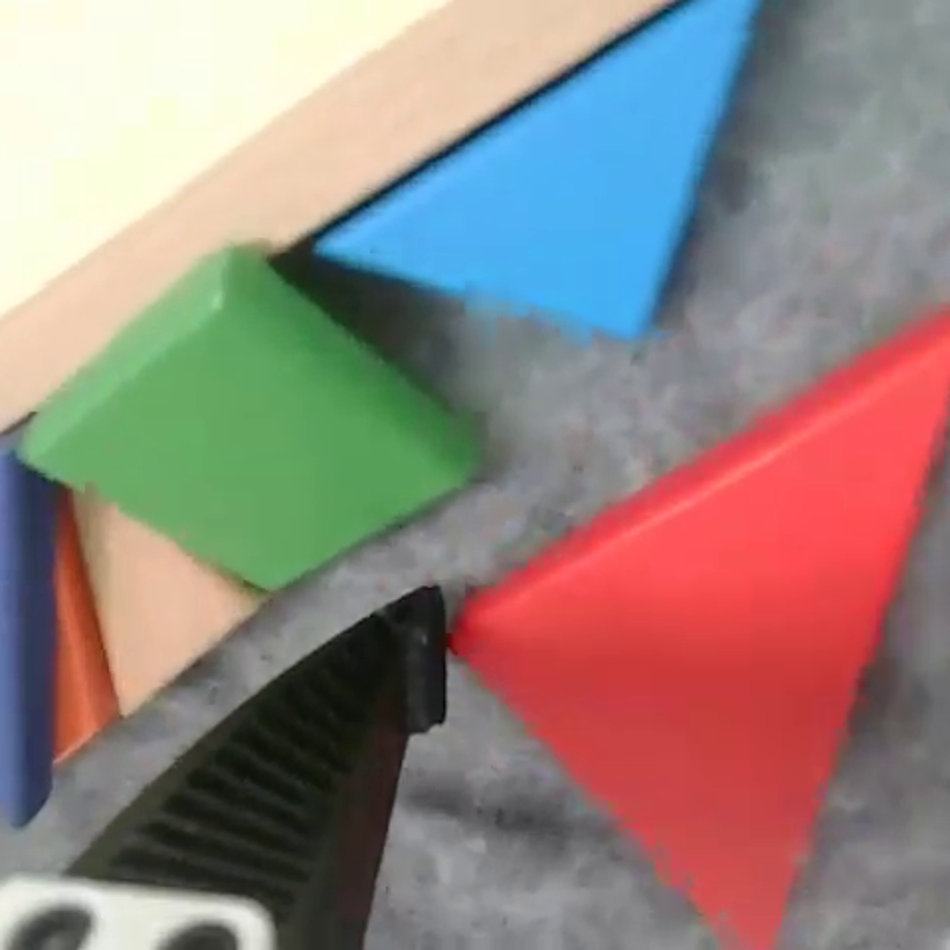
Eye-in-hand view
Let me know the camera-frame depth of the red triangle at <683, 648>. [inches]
4.4 in
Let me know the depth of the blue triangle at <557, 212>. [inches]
3.4 in
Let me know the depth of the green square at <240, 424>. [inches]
3.8 in
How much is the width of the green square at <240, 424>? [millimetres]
36 mm
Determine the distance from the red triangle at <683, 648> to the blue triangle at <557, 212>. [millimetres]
56 mm
